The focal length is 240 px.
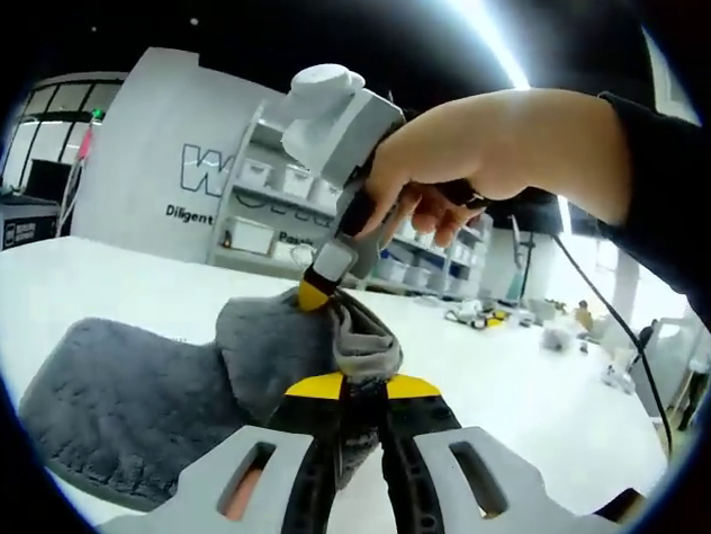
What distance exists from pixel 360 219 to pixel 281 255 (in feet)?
7.313

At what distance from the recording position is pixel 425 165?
0.115 metres

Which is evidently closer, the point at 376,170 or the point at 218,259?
the point at 376,170

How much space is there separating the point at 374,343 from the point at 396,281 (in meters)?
2.973

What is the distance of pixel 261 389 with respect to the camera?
142 mm

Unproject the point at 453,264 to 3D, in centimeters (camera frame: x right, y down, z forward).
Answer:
(193.5, -5.6, 442.2)

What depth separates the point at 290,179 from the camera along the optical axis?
1847 mm

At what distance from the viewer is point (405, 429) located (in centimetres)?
6.6

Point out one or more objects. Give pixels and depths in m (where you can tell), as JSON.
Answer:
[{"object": "white desk", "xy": [523, 393], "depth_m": 0.284}, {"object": "grey towel", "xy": [141, 405]}]

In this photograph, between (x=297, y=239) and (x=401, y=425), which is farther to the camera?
(x=297, y=239)

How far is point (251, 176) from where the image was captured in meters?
1.810

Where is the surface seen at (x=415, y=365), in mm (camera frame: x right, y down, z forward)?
(100, 164, 366)

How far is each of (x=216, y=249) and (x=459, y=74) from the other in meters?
2.709

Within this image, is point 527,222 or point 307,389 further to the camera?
point 527,222

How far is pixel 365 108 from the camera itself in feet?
0.370

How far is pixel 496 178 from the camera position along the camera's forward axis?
0.115 m

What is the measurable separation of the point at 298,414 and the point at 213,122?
277.2 centimetres

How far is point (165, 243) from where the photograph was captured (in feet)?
5.901
